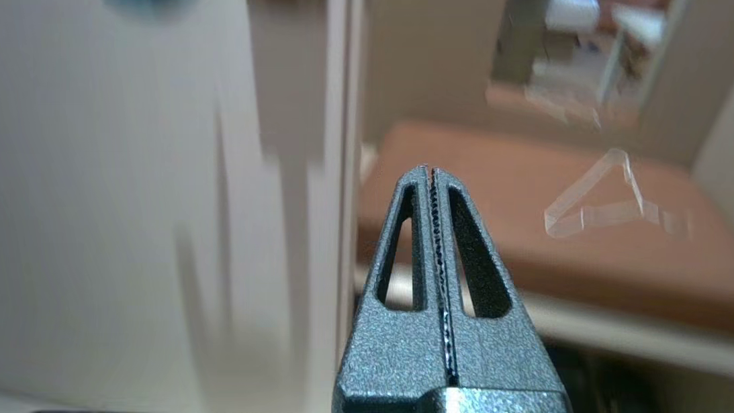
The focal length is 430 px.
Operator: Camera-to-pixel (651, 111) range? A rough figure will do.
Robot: Approximately 0.93m
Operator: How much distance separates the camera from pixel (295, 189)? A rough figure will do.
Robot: Approximately 0.52m
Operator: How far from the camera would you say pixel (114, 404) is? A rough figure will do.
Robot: Approximately 0.88m
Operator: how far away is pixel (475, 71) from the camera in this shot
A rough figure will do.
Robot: Approximately 0.97m
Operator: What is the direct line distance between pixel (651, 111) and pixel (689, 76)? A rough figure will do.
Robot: Approximately 0.09m
